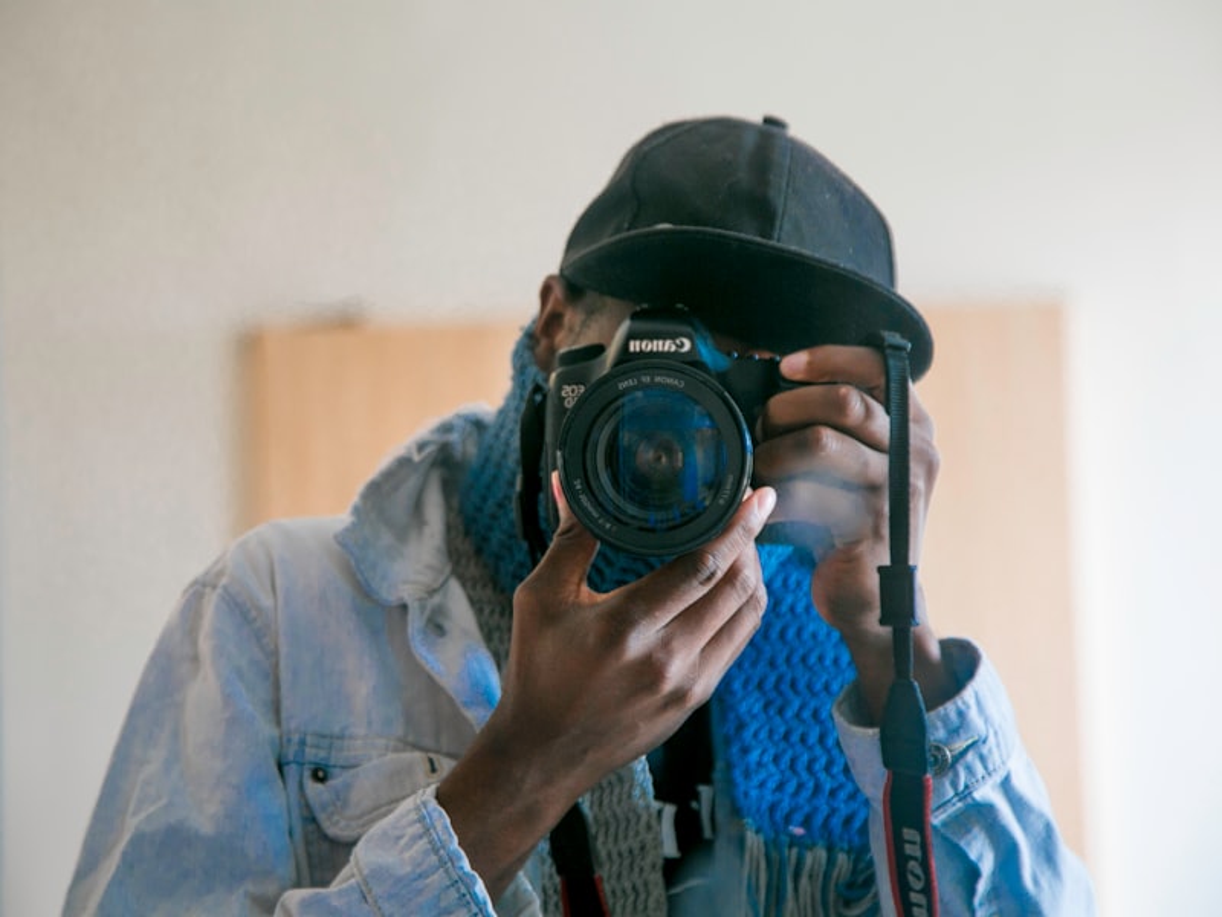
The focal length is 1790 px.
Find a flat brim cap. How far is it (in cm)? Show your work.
Location: (744, 240)
Endpoints: (601, 194), (927, 326)
Size in the image = √((927 - 601)² + (326 - 194)²) = 352 px
Actual size ≈ 17.2 cm
Depth = focal length × actual size / size in the image = 1790 × 17.2 / 352 = 87.5 cm
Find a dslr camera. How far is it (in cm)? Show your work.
Location: (654, 431)
Endpoints: (605, 541), (703, 327)
Size in the image = √((703 - 605)² + (541 - 327)²) = 235 px
Actual size ≈ 10.5 cm
Depth = focal length × actual size / size in the image = 1790 × 10.5 / 235 = 80.0 cm
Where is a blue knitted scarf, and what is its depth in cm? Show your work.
Location: (753, 686)
Endpoints: (488, 430), (863, 847)
Size in the image = √((863 - 488)² + (847 - 430)²) = 561 px
Actual size ≈ 28.7 cm
Depth = focal length × actual size / size in the image = 1790 × 28.7 / 561 = 91.6 cm
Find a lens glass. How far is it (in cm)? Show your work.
Location: (659, 459)
Endpoints: (648, 388), (669, 528)
Size in the image = √((669 - 648)² + (528 - 388)²) = 142 px
Actual size ≈ 6.3 cm
Depth = focal length × actual size / size in the image = 1790 × 6.3 / 142 = 79.4 cm
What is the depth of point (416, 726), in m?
0.90
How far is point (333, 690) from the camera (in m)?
0.88
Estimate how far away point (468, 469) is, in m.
0.96
